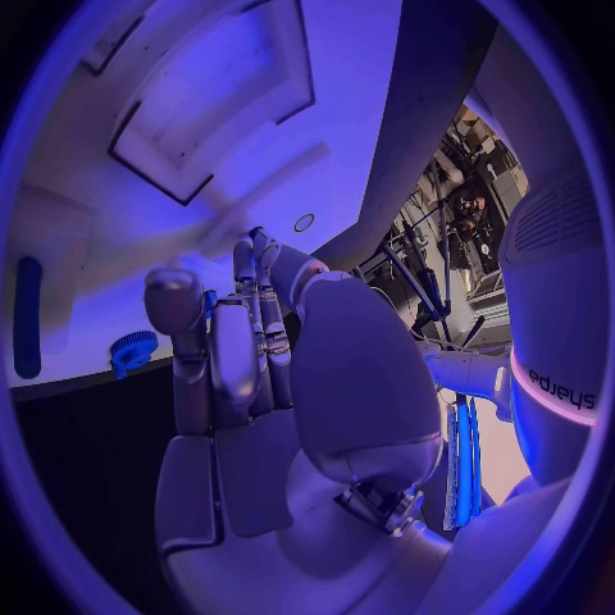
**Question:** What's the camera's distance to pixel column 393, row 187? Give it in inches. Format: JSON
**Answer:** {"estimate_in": 8.5}

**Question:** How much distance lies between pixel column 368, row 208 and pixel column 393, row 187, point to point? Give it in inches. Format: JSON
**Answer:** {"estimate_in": 1.9}

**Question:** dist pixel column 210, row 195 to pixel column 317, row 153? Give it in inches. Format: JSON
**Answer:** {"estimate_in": 2.8}

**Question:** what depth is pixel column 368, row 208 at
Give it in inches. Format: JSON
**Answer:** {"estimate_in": 9.3}

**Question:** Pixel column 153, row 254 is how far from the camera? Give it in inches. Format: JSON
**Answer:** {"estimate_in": 3.4}

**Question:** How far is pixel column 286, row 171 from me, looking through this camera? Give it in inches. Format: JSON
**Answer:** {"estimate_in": 3.9}

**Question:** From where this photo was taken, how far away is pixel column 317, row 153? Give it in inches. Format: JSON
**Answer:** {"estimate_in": 3.9}

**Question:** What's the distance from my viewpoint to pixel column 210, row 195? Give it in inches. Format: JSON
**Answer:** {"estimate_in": 3.3}

